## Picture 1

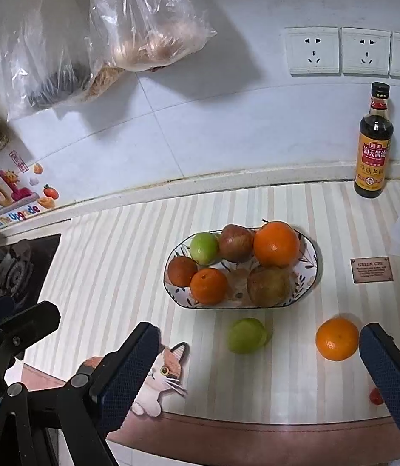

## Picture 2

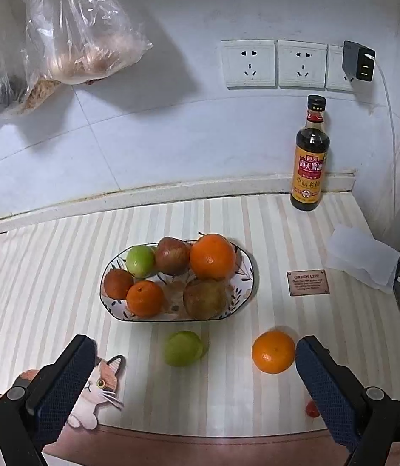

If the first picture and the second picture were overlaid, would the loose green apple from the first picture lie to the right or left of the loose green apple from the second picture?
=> Right
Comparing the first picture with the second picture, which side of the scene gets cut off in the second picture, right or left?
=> Left
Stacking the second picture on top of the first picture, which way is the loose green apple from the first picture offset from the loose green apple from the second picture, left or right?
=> Right
